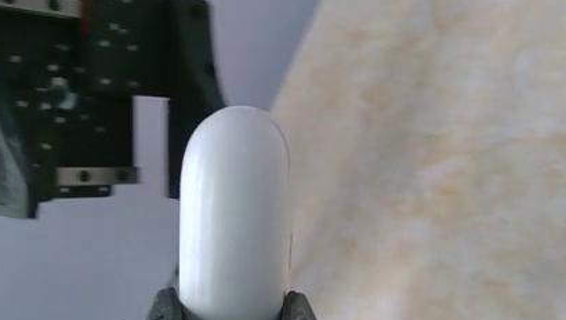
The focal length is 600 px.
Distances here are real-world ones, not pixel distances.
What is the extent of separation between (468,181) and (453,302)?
8.2 cm

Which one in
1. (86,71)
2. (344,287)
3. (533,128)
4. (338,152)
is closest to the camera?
(86,71)

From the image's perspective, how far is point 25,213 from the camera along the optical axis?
0.610 feet

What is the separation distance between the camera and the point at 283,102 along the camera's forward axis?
2.343 ft

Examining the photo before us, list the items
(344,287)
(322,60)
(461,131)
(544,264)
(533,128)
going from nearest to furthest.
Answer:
(544,264) < (533,128) < (461,131) < (344,287) < (322,60)

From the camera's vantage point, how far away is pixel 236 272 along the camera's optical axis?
124 millimetres

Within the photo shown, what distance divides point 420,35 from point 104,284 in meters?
0.509

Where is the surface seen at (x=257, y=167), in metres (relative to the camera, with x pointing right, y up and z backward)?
(-0.006, -0.002, -0.127)

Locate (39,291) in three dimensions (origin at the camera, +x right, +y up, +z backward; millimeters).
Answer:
(-313, -169, -740)

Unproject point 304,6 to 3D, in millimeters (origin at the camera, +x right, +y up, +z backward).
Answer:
(26, 193, -783)

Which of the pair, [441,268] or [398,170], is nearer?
[441,268]

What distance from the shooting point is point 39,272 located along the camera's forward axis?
0.735 metres

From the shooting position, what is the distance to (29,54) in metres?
0.276

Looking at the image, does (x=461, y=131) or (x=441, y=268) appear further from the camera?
(x=461, y=131)

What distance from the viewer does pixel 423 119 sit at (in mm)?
469

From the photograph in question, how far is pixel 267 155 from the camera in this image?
12.8 cm

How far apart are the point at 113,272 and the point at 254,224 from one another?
0.696m

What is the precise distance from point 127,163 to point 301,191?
11.95 inches

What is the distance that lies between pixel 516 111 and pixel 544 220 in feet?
0.271

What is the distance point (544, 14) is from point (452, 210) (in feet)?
0.455

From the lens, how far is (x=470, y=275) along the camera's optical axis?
363 mm

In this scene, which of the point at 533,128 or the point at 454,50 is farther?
the point at 454,50

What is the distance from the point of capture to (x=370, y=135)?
523 mm
